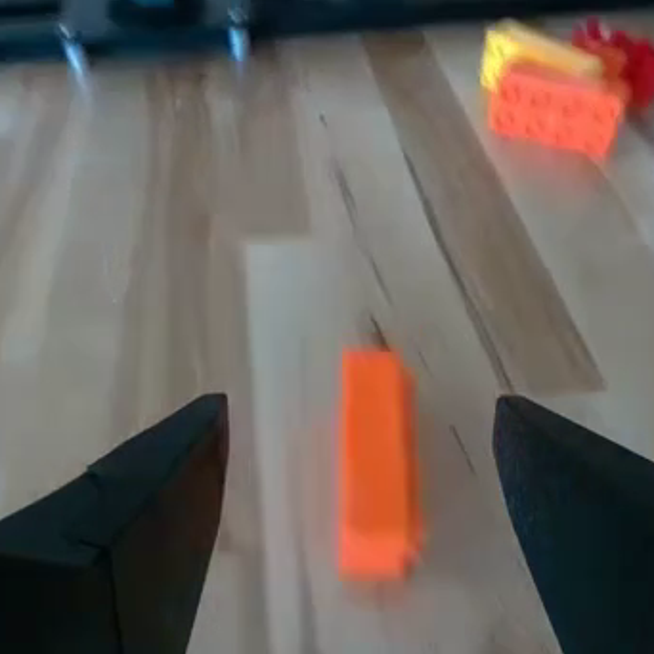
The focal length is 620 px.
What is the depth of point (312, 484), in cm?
21.1
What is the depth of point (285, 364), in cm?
24.4
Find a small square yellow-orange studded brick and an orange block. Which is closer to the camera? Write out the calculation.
Small square yellow-orange studded brick: at (517, 43), depth ~ 34.2 cm
Orange block: at (377, 469), depth ~ 18.0 cm
Depths: 18.0 < 34.2
Answer: orange block
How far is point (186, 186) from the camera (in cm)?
32.1
